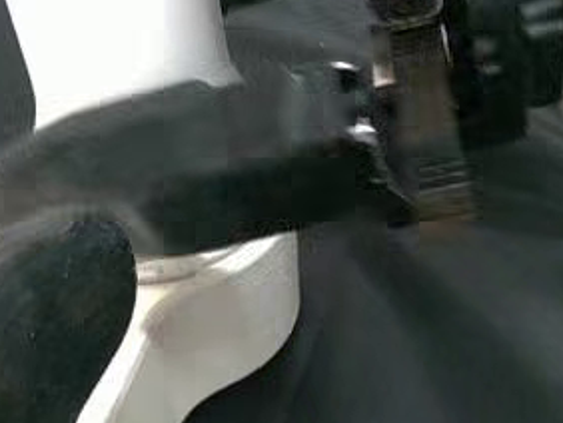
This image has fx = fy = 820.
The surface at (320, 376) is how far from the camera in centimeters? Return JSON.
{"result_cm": 18.1}
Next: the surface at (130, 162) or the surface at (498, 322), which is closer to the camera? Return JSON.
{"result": "surface at (130, 162)"}
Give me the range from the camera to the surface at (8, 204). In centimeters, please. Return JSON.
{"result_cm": 13.0}
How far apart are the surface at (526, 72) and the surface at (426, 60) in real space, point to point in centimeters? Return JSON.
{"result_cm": 1.6}
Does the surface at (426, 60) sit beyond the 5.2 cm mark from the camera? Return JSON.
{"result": true}
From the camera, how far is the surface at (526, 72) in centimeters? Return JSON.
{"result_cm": 11.5}
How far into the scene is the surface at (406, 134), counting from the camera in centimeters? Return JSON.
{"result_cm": 11.2}
